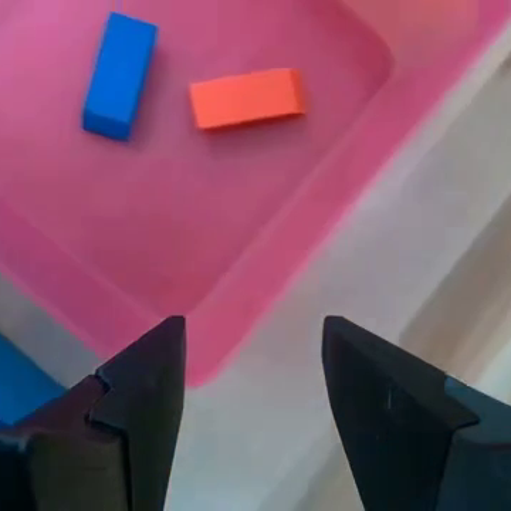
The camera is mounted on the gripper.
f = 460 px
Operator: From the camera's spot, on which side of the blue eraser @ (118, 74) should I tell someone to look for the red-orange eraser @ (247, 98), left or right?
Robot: right
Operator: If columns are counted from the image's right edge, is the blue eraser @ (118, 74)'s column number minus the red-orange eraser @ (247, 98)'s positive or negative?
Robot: positive
